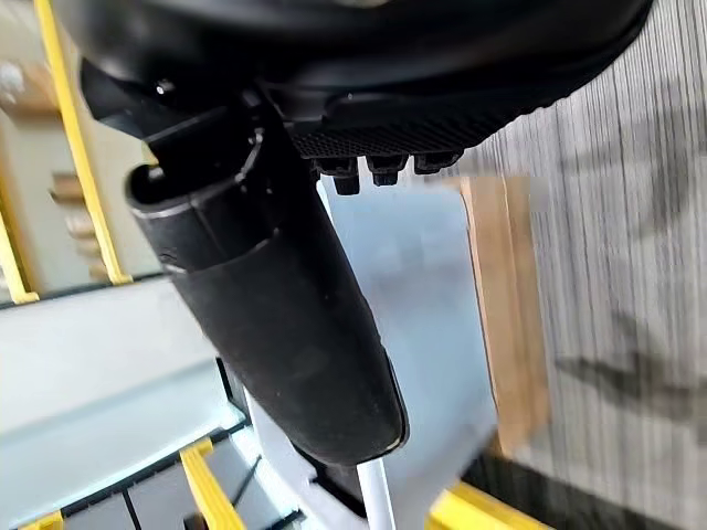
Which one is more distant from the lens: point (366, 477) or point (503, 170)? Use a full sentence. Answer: Of point (366, 477) and point (503, 170), the one farther from the camera is point (503, 170).
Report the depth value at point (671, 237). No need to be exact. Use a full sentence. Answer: The camera sees point (671, 237) at a depth of 50cm.
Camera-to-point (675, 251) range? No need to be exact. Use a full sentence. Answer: The camera sees point (675, 251) at a depth of 50cm.
